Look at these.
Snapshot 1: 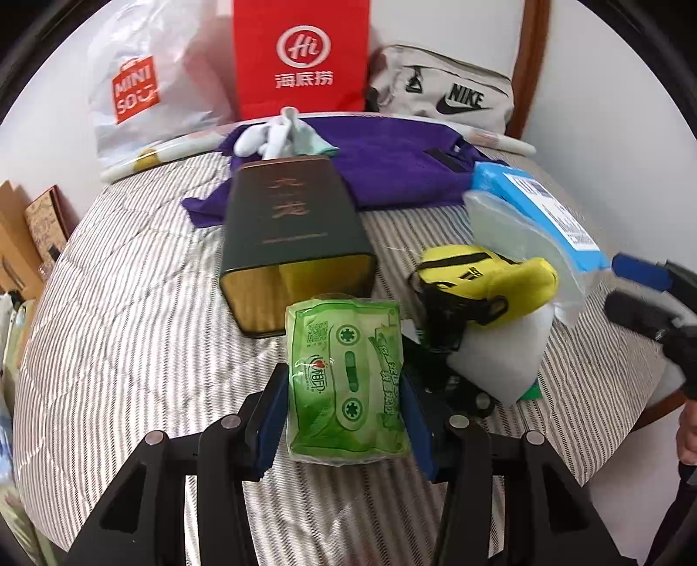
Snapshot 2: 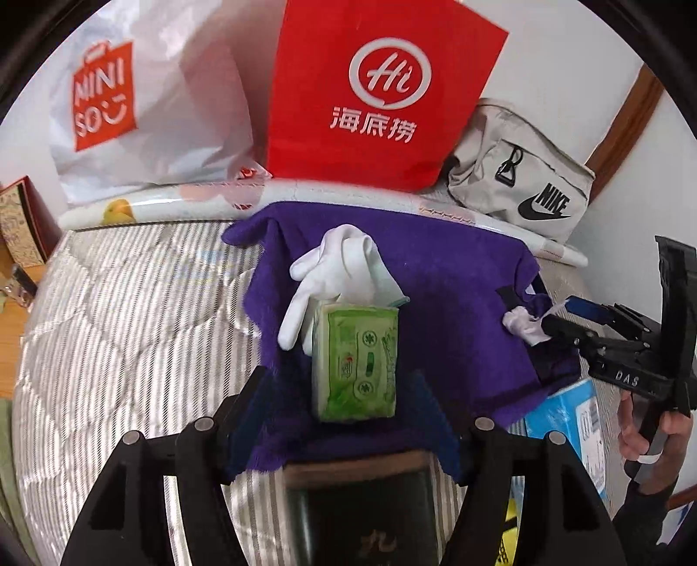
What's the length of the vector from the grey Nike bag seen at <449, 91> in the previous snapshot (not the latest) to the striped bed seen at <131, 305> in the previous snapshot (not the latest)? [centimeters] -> 58 cm
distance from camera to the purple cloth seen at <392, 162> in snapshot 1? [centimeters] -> 31 cm
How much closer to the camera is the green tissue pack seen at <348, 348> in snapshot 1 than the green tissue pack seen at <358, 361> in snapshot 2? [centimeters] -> 5 cm
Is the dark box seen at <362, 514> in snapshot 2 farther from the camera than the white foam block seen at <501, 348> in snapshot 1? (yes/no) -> no
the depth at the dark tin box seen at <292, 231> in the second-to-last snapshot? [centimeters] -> 13 cm
